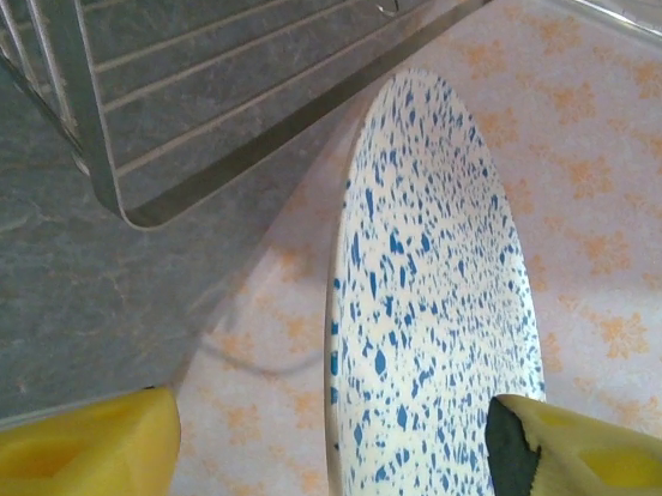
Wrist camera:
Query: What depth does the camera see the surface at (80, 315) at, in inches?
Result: 14.3
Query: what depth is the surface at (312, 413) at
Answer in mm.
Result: 598
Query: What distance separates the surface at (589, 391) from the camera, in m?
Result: 0.533
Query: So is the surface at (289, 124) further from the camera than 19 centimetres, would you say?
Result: Yes
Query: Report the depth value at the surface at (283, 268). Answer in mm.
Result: 632
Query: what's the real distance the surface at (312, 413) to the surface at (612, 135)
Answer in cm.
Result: 50.2
